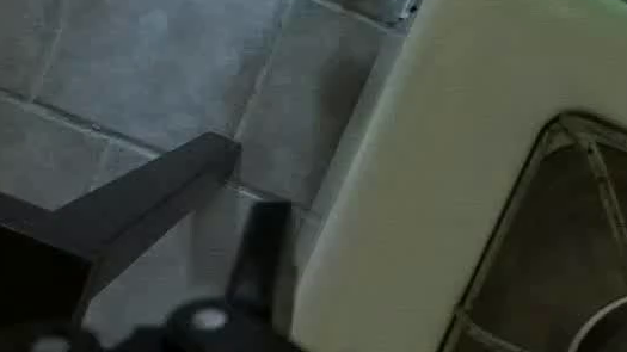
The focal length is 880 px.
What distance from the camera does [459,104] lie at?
1.303 ft

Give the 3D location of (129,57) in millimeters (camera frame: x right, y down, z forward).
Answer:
(-299, -194, 1447)

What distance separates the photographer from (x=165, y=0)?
1.427 metres

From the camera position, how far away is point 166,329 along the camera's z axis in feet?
0.380

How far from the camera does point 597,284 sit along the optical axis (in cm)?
41.3

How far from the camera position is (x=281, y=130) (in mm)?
1446

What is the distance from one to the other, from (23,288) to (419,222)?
333 millimetres

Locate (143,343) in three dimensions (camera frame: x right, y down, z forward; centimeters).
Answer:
(-2.3, 2.2, 12.0)

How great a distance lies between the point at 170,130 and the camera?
4.795ft

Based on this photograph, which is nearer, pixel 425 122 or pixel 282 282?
pixel 282 282

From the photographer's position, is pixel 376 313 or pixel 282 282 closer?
pixel 282 282

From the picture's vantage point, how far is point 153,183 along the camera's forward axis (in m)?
0.924

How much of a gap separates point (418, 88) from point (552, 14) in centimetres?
6.9

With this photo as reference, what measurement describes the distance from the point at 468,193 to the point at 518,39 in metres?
0.074

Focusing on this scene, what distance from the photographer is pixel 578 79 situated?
392mm

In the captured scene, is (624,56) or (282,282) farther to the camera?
(624,56)

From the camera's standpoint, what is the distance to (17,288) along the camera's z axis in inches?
24.48

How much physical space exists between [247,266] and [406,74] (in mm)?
275

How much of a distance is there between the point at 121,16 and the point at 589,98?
1154mm

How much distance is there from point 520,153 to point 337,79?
1.039 m

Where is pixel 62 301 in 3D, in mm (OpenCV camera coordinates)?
(-173, 86, 621)
